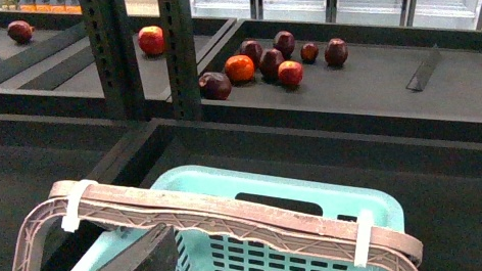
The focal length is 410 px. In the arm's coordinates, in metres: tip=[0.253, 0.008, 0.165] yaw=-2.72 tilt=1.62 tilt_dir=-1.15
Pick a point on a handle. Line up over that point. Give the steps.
Handle: pixel (242, 220)
Spot straight below the gripper: below the image
Gap right in the image: about -0.044 m
Gap up in the image: about 0.132 m
Image right, in the arm's axes = (cos(yaw), sin(yaw)) = (cos(-2.72), sin(-2.72)) = (-0.912, -0.409)
Image up, in the arm's axes = (-sin(yaw), cos(yaw)) = (0.409, -0.912)
Move = gap right * image right + gap up * image up = -0.044 * (-0.912, -0.409) + 0.132 * (0.409, -0.912) = (0.094, -0.102) m
New position = tip + move = (0.253, 0.008) + (0.094, -0.102) = (0.347, -0.094) m
Distance to move = sqrt(0.094^2 + (-0.102)^2) = 0.139 m
Lined up already (within 0.02 m)? 0.139 >= 0.02, so no
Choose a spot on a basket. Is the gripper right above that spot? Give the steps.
Basket: pixel (283, 196)
Spot straight below the gripper: below the image
Gap right in the image: about -0.025 m
Gap up in the image: about 0.321 m
Image right, in the arm's axes = (cos(yaw), sin(yaw)) = (cos(-2.72), sin(-2.72)) = (-0.912, -0.409)
Image up, in the arm's axes = (-sin(yaw), cos(yaw)) = (0.409, -0.912)
Move = gap right * image right + gap up * image up = -0.025 * (-0.912, -0.409) + 0.321 * (0.409, -0.912) = (0.154, -0.283) m
New position = tip + move = (0.253, 0.008) + (0.154, -0.283) = (0.407, -0.275) m
Distance to move = sqrt(0.154^2 + (-0.283)^2) = 0.322 m
Lined up (within 0.02 m)? 0.322 >= 0.02, so no
